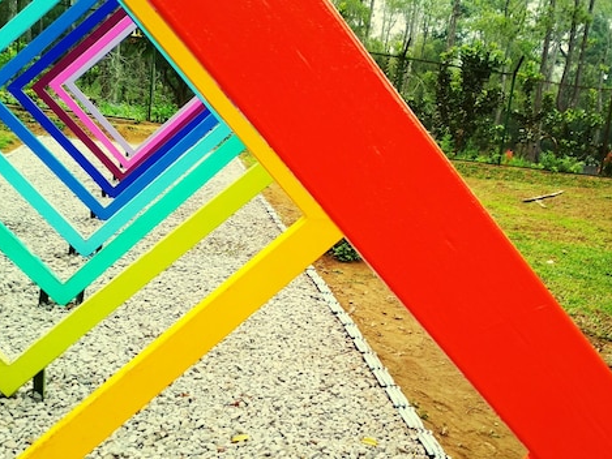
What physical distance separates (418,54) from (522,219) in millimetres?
41589

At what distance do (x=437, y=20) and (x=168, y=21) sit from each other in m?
46.9

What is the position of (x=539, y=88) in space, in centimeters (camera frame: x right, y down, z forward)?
(831, -504, 2201)

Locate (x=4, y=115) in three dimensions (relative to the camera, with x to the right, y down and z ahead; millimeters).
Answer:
(-1983, -751, 4113)

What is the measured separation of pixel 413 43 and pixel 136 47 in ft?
121

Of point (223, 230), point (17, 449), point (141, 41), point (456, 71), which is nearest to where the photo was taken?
point (17, 449)

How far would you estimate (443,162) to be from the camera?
0.54 metres

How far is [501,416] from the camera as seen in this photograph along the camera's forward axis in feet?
1.87

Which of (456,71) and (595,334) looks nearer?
(595,334)

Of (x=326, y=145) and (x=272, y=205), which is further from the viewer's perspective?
(x=272, y=205)

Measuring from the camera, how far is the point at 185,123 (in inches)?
212

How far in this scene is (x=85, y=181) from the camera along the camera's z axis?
7830 millimetres

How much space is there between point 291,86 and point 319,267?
4.77 meters

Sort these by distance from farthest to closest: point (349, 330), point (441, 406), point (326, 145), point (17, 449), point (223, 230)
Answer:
point (223, 230) > point (349, 330) > point (441, 406) > point (17, 449) > point (326, 145)

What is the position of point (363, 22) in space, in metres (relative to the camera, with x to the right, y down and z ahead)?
(3.20, -11.53, 34.62)

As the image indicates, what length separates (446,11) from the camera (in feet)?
129

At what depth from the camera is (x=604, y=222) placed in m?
8.98

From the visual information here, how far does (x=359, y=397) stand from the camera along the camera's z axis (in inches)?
111

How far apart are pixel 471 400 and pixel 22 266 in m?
2.25

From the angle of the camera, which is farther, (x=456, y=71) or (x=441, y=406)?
(x=456, y=71)

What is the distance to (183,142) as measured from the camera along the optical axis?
183 inches

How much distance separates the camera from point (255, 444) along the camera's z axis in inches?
92.1

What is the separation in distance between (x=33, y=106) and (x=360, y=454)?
3.91 metres
